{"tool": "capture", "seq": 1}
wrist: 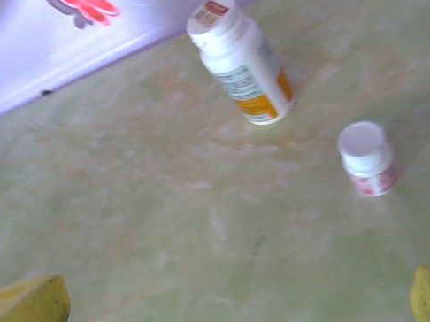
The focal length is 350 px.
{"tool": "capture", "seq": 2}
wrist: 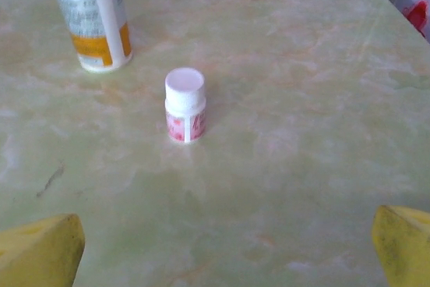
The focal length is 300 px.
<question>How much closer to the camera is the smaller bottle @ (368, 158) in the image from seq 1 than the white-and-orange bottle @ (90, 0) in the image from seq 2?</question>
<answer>3.2 cm.</answer>
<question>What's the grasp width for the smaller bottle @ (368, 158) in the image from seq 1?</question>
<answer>2.8 cm.</answer>
